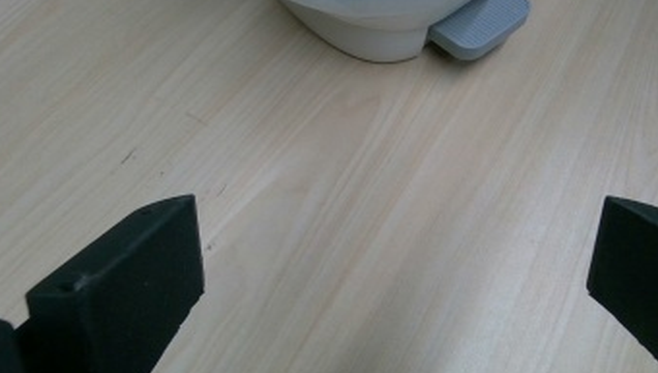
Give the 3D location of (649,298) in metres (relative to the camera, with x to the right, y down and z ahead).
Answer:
(0.062, 0.022, 0.077)

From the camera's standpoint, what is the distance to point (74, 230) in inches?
9.57

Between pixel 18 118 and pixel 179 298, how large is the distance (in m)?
0.27

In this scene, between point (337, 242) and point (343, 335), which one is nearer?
point (343, 335)

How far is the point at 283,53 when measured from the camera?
0.967ft

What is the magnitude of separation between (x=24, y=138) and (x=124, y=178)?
76 mm

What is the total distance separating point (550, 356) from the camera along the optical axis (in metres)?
0.20

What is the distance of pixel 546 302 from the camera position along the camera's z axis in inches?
8.36

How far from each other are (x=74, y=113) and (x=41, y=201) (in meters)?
0.06

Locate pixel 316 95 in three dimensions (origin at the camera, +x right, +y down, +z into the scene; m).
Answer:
(-0.008, -0.060, 0.277)

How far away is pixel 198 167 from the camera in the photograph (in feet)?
0.84

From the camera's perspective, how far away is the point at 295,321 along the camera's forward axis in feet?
0.71

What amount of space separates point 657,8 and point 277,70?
29.2 centimetres

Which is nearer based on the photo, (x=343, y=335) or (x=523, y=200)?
(x=343, y=335)

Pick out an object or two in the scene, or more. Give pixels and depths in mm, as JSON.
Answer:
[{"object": "pedal", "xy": [480, 20], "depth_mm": 263}]

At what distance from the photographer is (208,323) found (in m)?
0.22

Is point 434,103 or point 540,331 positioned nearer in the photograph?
point 540,331

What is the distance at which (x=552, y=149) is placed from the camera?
252 mm
